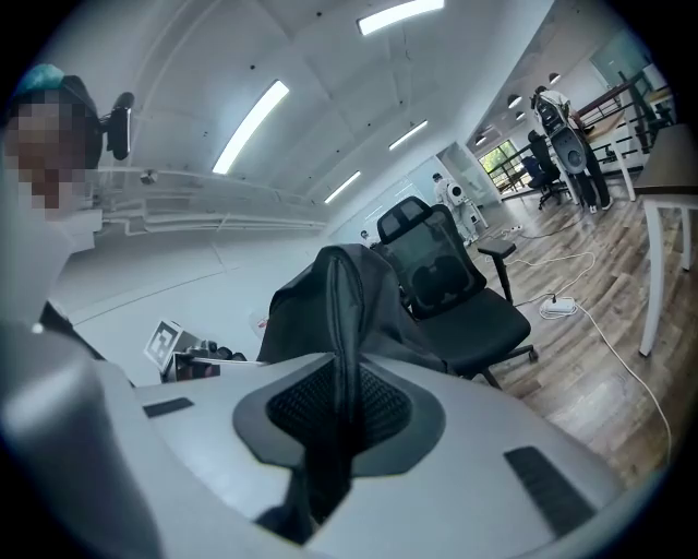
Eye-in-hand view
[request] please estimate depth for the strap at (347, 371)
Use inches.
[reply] 3.8 in
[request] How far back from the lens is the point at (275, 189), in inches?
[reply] 127.7 in
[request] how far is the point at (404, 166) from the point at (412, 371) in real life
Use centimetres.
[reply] 561.6 cm
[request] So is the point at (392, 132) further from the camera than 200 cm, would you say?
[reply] Yes
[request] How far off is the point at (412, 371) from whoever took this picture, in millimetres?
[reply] 76 mm
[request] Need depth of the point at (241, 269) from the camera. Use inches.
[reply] 100.4 in
